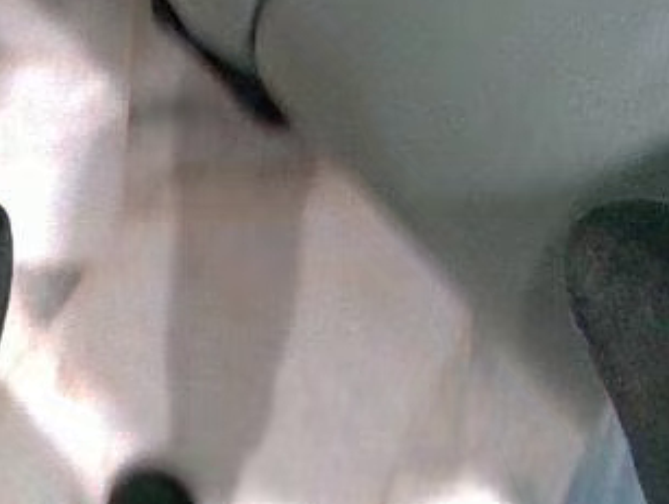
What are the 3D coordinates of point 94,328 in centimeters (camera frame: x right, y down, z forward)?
(-17.7, 5.6, 64.4)

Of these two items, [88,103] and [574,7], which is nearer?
[574,7]

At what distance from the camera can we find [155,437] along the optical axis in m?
0.640

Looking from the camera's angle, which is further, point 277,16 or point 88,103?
point 88,103

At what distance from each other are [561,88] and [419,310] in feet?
1.444

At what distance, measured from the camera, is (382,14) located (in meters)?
0.248

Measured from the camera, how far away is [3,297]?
0.333ft

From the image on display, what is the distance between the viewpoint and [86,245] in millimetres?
649

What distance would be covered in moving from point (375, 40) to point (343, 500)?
463 mm

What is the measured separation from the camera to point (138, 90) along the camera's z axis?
0.661 meters

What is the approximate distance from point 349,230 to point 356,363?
0.317 ft

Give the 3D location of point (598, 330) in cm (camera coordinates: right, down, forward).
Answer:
(3.0, 0.9, 10.6)

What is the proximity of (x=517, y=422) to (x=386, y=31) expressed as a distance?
466mm

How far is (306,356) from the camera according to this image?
65.4 centimetres

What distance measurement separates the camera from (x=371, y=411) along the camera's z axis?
654mm

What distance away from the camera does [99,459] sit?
2.085 feet

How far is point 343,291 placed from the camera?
660 mm

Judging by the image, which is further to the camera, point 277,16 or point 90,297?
point 90,297

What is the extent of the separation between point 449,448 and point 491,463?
0.031m

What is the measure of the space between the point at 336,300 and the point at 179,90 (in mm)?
198

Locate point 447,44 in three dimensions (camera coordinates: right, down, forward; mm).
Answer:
(30, -56, 242)
